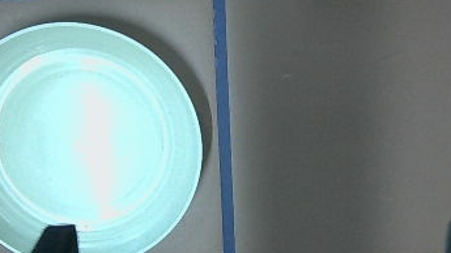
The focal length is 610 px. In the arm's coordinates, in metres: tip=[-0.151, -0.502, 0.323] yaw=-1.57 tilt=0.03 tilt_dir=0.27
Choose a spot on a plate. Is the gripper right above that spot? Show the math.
Plate: at (73, 129)
Where the gripper would land: (243, 66)
Error right in the image ≈ -0.134 m
Error up in the image ≈ -0.049 m
Image right, in the arm's axes = (cos(yaw), sin(yaw)) = (cos(-1.57), sin(-1.57)) = (0.001, -1.000)
Image up, in the arm's axes = (-sin(yaw), cos(yaw)) = (1.000, 0.001)
Move = error right × image right + error up × image up = -0.134 × (0.001, -1.000) + (-0.049) × (1.000, 0.001) = (-0.049, 0.134) m
New position = tip + move = (-0.151, -0.502) + (-0.049, 0.134) = (-0.200, -0.368) m
Length of the move = √((-0.049)² + 0.134²) = 0.143 m
Lined up (within 0.02 m)? 0.143 ≥ 0.02, so no
